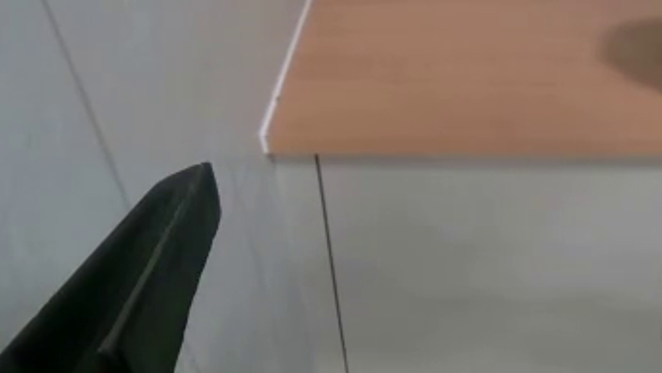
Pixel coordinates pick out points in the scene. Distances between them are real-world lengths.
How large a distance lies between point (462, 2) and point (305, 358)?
38.4cm

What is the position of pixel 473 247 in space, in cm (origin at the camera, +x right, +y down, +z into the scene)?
(12.0, 5.1, 50.5)

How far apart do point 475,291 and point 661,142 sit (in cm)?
21.2

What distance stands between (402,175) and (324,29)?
0.194 meters

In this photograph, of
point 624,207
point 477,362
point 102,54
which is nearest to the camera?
point 102,54

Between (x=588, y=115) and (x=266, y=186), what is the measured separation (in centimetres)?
24.4

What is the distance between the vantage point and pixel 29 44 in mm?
223

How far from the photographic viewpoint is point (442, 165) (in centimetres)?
44.8

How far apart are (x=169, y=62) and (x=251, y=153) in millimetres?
123

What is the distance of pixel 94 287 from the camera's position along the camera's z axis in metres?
0.095

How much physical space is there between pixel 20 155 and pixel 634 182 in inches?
15.52

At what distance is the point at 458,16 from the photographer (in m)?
0.590

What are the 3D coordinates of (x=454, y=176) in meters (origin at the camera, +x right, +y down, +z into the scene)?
(0.093, -0.007, 0.454)

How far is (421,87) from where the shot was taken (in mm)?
494

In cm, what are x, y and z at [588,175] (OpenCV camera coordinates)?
(19.0, -0.9, 43.6)

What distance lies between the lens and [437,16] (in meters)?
0.593

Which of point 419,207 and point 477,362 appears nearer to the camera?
point 419,207

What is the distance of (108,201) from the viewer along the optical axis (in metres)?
0.269

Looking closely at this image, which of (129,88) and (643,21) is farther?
(643,21)

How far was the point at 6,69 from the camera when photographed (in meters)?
0.211

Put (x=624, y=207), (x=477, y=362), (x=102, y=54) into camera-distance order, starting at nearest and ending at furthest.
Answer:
(x=102, y=54) → (x=624, y=207) → (x=477, y=362)

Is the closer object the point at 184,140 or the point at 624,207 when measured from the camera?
the point at 184,140

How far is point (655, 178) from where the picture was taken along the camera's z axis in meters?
0.432
